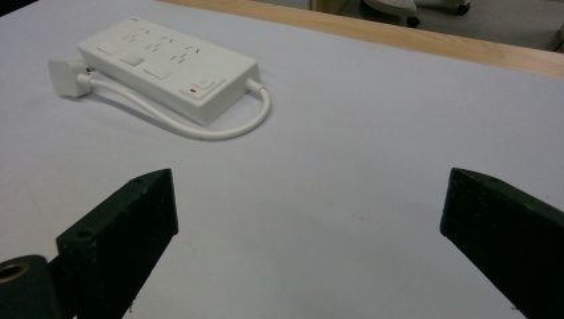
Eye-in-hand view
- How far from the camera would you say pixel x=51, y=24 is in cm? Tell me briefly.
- 43.6 cm from the camera.
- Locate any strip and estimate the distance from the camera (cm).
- x=165, y=65, 29.9 cm
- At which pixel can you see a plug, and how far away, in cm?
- x=65, y=77, 29.8 cm
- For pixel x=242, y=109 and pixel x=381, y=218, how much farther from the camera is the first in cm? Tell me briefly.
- Something like 8.2 cm.
